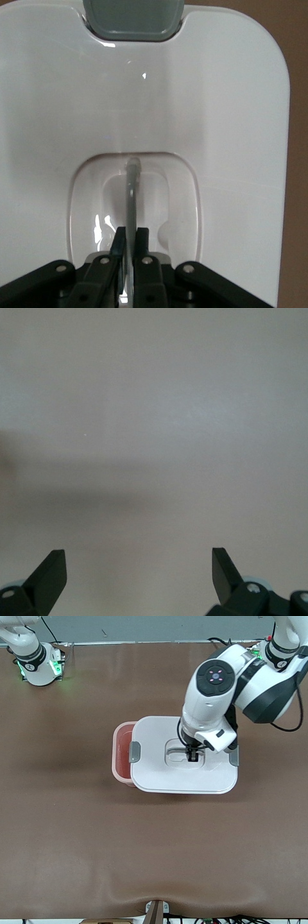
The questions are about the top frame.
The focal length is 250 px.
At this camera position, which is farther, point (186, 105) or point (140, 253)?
point (186, 105)

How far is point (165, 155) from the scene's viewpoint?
0.565 feet

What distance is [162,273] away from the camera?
113 millimetres

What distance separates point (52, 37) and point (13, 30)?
23mm

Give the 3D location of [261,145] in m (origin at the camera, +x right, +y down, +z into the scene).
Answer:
(0.075, -0.006, 0.174)

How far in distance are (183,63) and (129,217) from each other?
10.4cm

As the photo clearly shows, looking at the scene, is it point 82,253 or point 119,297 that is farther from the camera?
point 82,253

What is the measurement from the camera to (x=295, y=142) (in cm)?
41.2

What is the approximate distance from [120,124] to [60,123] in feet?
0.13

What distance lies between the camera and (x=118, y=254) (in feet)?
0.42

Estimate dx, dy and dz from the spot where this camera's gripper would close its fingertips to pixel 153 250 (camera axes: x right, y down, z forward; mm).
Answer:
(14, 5, 14)

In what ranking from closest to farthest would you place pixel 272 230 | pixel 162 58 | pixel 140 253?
pixel 140 253, pixel 162 58, pixel 272 230

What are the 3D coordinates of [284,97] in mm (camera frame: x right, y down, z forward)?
(90, -39, 173)

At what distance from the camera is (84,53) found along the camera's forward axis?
15.6cm

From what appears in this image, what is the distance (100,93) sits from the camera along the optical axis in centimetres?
16.0

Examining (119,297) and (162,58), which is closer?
(119,297)

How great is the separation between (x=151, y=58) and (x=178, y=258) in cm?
13.9

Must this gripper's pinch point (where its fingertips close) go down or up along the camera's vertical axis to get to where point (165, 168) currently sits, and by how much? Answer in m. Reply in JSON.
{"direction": "up", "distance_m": 0.054}

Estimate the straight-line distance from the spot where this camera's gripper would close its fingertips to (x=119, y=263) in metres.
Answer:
0.04

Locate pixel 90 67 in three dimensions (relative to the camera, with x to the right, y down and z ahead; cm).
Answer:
(-4.1, -5.5, 15.7)

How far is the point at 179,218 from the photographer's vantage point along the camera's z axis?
17.6cm

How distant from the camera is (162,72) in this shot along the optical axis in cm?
16.0

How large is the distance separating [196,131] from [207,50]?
2.07 inches

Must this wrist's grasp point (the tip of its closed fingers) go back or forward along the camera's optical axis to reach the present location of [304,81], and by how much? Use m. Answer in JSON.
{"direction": "forward", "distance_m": 0.233}

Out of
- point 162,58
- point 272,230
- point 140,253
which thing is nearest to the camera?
point 140,253

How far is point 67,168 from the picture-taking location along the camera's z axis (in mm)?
166

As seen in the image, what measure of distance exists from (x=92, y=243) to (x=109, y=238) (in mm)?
12
